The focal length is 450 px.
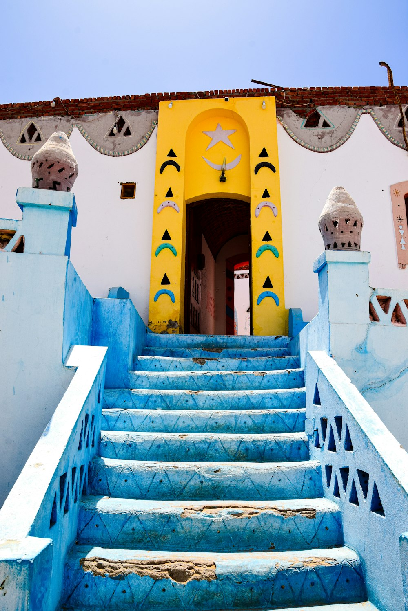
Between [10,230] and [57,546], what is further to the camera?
[10,230]

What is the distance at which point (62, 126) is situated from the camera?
8484 mm

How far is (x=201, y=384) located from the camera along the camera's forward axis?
4.34 m

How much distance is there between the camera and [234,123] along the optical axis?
8.29 meters

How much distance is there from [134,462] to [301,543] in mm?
1212

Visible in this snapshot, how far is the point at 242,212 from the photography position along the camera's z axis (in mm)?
11602

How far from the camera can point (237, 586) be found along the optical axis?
2.34 meters

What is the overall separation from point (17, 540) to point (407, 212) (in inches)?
316

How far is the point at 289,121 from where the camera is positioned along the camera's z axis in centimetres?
810

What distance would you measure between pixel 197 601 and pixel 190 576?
120 millimetres

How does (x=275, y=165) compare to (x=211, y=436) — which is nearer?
(x=211, y=436)

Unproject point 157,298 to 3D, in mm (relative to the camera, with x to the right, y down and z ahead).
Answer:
(-768, -111, 7375)

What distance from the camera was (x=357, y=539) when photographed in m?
2.54

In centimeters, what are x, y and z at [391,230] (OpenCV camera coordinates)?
(318, -128, 762)

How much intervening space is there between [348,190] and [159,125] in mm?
3573

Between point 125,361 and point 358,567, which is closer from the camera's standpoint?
point 358,567

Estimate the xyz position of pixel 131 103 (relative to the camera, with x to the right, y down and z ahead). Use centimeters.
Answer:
(-135, -378, 838)

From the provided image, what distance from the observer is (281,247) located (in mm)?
7512

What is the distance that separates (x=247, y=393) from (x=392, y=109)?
664 cm

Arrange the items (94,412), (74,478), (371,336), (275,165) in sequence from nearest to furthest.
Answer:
(74,478) < (94,412) < (371,336) < (275,165)

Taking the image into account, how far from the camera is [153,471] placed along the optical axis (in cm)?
304

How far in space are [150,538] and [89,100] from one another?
26.6ft

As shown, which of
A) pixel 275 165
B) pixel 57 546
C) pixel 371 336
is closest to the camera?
pixel 57 546
